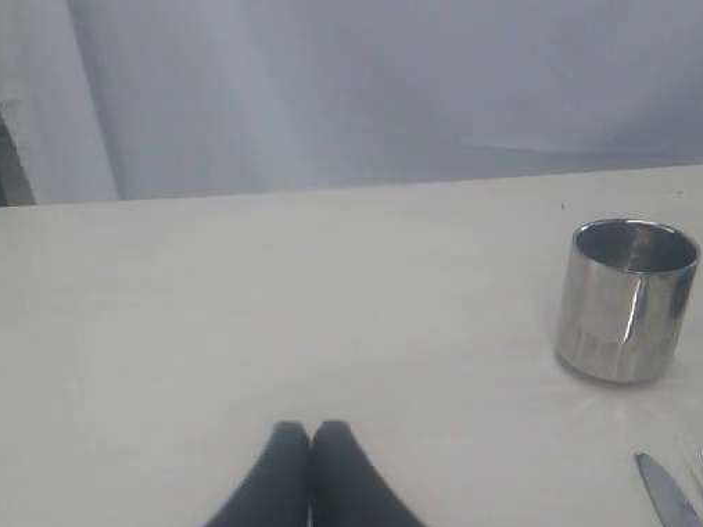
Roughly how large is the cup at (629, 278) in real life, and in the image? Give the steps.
Real span ~ 9.9 cm
Opposite edges: (611, 380), (640, 220)
Span in pixels = sqrt((640 - 611)**2 + (380 - 220)**2) = 163 px
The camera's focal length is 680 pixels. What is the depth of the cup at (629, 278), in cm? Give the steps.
Distance from the camera = focal length * real span / span in pixels = 680 * 9.9 / 163 = 41.3 cm
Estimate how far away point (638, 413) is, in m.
0.388
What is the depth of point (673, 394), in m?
0.399
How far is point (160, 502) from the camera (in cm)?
35.9
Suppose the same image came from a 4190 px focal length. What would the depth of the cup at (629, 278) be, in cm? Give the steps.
Distance from the camera = focal length * real span / span in pixels = 4190 * 9.9 / 163 = 254.5 cm
